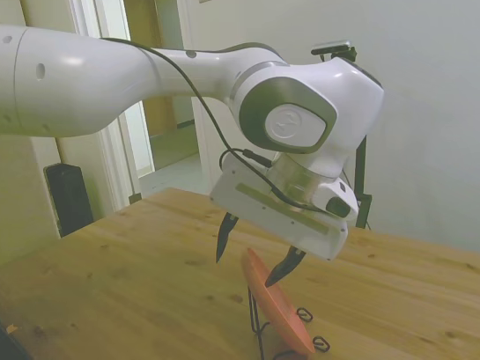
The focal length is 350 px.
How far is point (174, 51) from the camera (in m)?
0.443
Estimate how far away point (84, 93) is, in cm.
32.4
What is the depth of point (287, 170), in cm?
44.0
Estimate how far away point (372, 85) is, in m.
0.387
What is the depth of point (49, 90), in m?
0.311
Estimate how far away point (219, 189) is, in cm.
49.7
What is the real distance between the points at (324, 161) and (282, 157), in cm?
5.4
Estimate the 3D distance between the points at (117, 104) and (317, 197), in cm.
26.7
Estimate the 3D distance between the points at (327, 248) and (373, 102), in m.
0.213
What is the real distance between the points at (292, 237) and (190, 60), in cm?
28.2
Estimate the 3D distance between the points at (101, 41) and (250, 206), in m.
0.288
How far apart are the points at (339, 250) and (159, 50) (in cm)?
35.8
